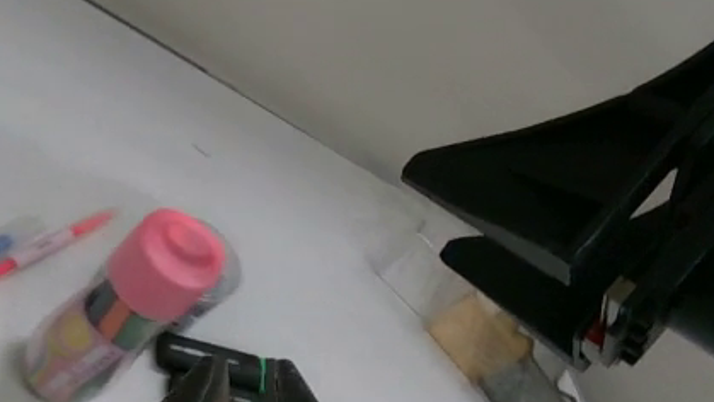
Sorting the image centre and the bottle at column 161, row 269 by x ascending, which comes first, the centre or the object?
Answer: The object.
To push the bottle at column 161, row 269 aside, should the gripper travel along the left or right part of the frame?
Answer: Left.
